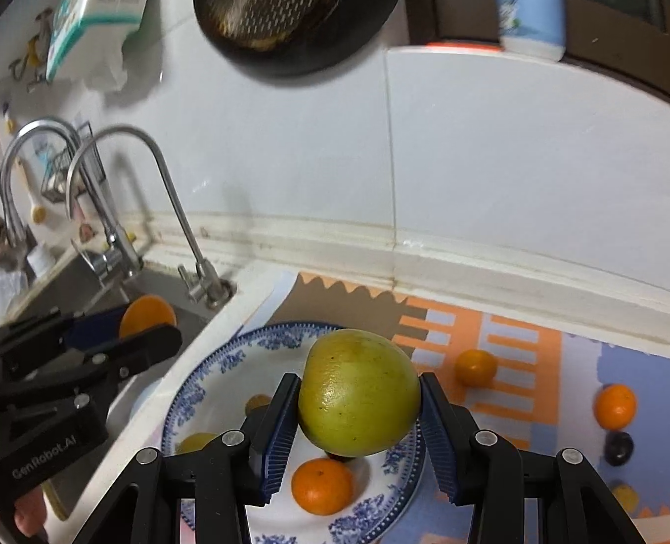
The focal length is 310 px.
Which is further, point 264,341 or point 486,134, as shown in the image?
point 264,341

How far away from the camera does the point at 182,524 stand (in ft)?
0.486

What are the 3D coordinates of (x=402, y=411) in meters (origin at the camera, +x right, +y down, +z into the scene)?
(0.021, 0.045, 0.090)

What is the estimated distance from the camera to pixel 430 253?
301mm

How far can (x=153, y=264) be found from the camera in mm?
492

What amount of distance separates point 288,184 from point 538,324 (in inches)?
12.27

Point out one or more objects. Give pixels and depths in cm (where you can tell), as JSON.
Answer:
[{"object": "small orange", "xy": [322, 485], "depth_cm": 14.8}, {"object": "small yellow fruit", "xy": [624, 494]}, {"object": "large green-yellow fruit", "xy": [359, 393], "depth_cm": 8.9}, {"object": "patterned mat", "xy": [661, 393]}, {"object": "dark plum", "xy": [619, 448]}]

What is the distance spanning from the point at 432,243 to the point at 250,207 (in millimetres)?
239

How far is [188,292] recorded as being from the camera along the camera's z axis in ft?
1.128

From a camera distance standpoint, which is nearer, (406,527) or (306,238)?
(406,527)

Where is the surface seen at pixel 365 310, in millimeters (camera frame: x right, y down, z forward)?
(30, 38, 304)

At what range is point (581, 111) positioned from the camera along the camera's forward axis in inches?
6.12

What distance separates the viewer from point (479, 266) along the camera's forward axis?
0.908 feet

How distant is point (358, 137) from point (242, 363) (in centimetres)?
23.9

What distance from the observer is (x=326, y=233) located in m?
0.356

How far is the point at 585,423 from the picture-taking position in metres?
0.162

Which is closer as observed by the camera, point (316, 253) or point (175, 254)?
point (316, 253)

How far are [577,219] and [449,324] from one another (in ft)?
0.533
